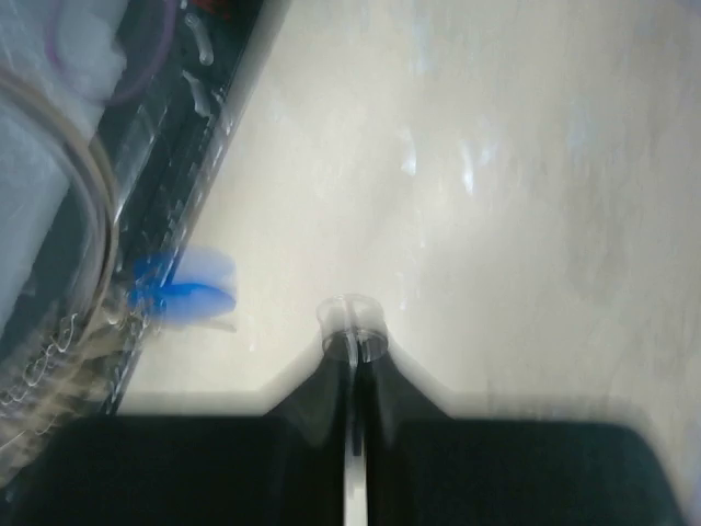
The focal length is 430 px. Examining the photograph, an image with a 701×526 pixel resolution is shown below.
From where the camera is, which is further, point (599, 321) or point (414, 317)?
point (599, 321)

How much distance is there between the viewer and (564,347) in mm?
529

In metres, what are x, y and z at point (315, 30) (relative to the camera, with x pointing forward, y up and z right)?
(0.432, 0.242, -0.042)

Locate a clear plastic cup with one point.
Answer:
(353,320)

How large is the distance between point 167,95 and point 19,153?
14.1cm

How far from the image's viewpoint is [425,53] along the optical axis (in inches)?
18.07

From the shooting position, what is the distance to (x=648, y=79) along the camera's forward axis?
0.523 m

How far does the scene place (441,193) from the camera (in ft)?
1.566

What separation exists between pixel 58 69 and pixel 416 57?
34.6 centimetres

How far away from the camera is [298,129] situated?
43.7 centimetres

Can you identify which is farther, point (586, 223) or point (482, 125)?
point (586, 223)

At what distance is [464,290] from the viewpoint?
49.3 centimetres

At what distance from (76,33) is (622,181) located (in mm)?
611

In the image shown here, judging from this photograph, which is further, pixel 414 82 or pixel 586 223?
pixel 586 223

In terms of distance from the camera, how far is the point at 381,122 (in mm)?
455

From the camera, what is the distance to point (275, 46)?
0.425 metres

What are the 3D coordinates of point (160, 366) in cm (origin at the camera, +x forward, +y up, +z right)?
(42.7, -9.8, -19.7)

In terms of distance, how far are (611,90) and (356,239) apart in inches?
14.25
